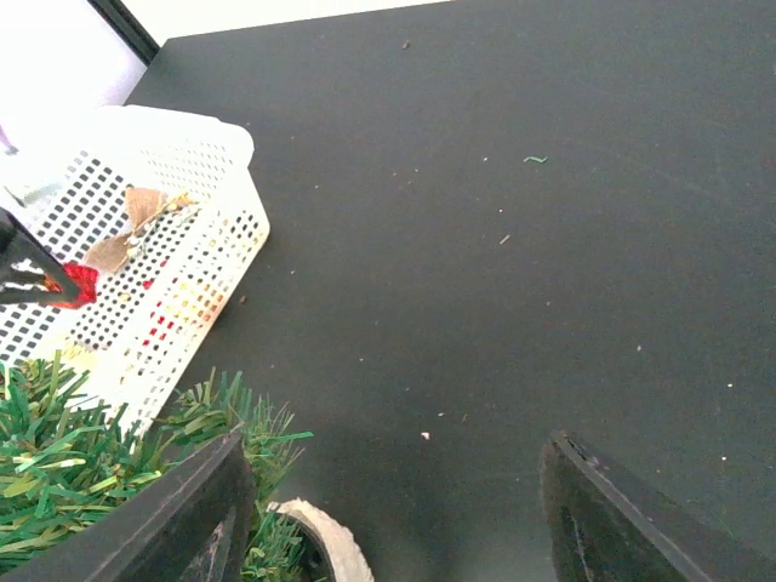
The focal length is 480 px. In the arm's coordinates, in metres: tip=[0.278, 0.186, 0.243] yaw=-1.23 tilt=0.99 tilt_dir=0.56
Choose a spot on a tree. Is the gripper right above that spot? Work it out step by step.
Tree: at (73, 461)
Spot straight below the gripper: (517, 522)
Gap right in the picture ≈ -0.094 m
Gap up in the picture ≈ 0.005 m
Picture right, in the arm's axes = (cos(yaw), sin(yaw)) = (cos(-1.23), sin(-1.23)) = (0.334, -0.942)
Picture up, in the arm's axes = (-sin(yaw), cos(yaw)) = (0.942, 0.334)
Move = gap right × picture right + gap up × picture up = -0.094 × (0.334, -0.942) + 0.005 × (0.942, 0.334) = (-0.027, 0.090) m
New position = tip + move = (0.278, 0.186) + (-0.027, 0.090) = (0.251, 0.276) m
Distance to move = √((-0.027)² + 0.090²) = 0.094 m
Lined up (within 0.02 m)? 0.094 ≥ 0.02, so no
